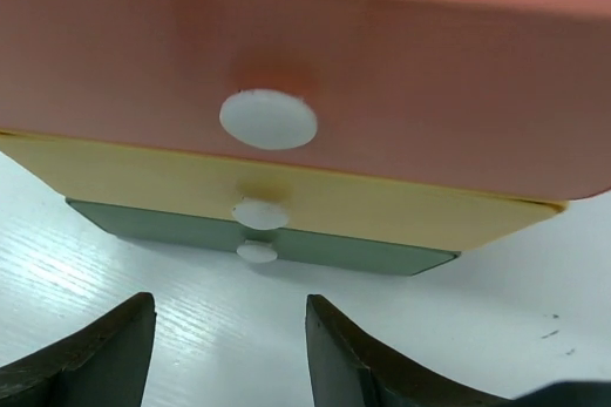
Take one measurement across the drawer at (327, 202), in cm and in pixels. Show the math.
Actual span ≈ 17.9 cm
Opposite edges: (15, 160), (520, 228)
Apparent span = √((520 - 15)² + (228 - 160)²) = 510 px
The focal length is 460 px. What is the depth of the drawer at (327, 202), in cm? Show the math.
Depth = focal length · actual span / apparent span = 460 · 17.9 / 510 = 16.1 cm
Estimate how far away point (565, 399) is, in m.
0.034
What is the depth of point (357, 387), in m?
0.080
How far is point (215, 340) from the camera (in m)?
0.272
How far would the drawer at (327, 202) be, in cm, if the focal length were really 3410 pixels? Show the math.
Depth = focal length · actual span / apparent span = 3410 · 17.9 / 510 = 119.7 cm
